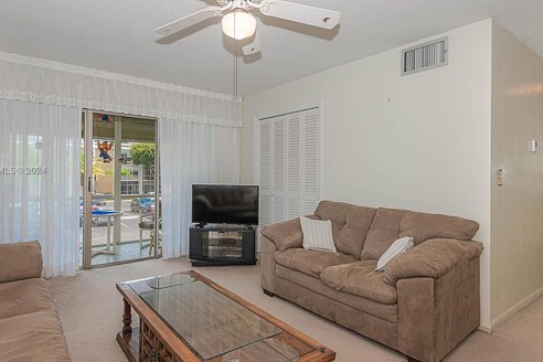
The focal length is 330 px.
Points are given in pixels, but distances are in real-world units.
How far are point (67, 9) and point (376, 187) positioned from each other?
334cm

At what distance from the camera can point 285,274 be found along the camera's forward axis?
10.8 ft

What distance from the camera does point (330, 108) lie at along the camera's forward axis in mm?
4168

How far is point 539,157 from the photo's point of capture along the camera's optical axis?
3586 mm

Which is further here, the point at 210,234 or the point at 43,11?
the point at 210,234

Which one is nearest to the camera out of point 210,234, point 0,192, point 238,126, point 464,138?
point 464,138

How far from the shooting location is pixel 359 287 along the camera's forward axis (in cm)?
255

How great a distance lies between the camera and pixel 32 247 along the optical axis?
104 inches

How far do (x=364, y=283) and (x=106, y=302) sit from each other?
2474 millimetres

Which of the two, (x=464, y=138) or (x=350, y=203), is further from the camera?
(x=350, y=203)

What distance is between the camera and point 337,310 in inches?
109

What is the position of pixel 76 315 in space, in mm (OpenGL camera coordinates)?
(-1765, -1211, -2943)

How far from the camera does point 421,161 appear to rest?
3275mm

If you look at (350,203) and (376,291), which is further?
(350,203)

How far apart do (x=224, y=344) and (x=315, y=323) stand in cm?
139

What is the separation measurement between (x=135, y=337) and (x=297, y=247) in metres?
1.72

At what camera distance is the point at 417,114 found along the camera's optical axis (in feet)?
10.8

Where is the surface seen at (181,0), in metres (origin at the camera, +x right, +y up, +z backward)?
(-0.69, 1.38, -2.45)

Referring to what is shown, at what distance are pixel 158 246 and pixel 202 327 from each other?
11.1 ft

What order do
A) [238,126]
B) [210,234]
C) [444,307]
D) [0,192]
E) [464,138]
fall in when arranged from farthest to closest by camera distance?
[238,126] > [210,234] > [0,192] > [464,138] > [444,307]

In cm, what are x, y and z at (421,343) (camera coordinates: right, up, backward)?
(98, -107, -224)

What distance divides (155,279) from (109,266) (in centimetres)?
219

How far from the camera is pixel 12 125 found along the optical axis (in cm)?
357
